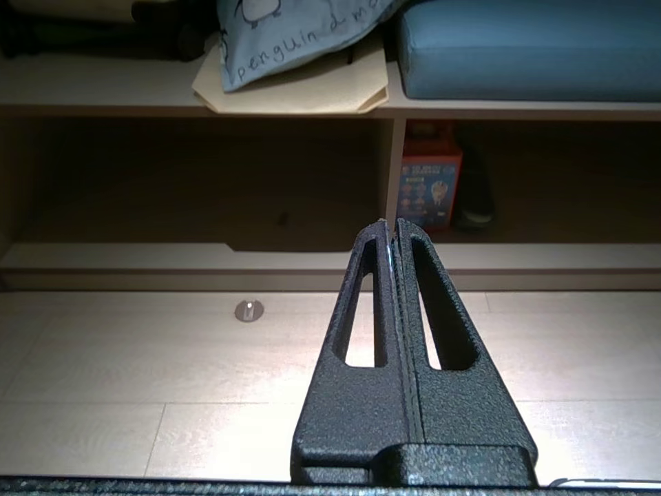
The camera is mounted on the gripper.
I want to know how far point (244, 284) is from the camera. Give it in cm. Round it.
around 96 centimeters

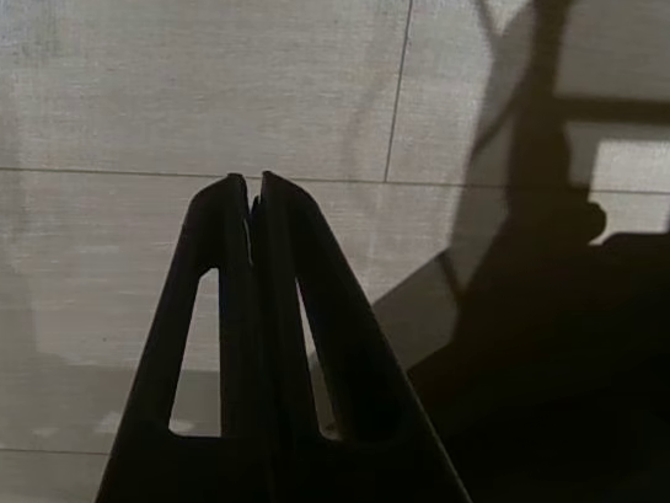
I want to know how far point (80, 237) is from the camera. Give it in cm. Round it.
around 45 centimeters

